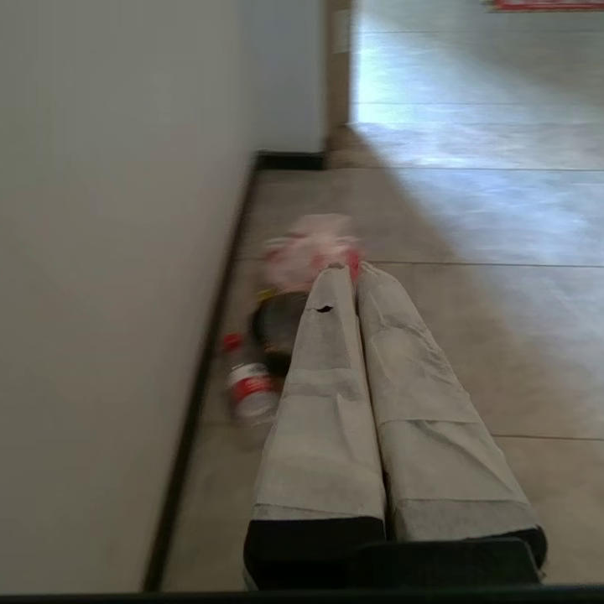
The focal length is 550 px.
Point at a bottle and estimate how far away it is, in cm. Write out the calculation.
Pixel: (254, 395)
Opposite edges: (228, 381), (269, 375)
Size in the image = sqrt((269 - 228)**2 + (381 - 375)**2) = 41 px
True size ~ 6.6 cm
Depth = focal length * true size / size in the image = 550 * 6.6 / 41 = 88.5 cm
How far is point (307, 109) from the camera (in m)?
1.314
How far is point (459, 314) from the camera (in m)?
1.041
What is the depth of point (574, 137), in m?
1.491
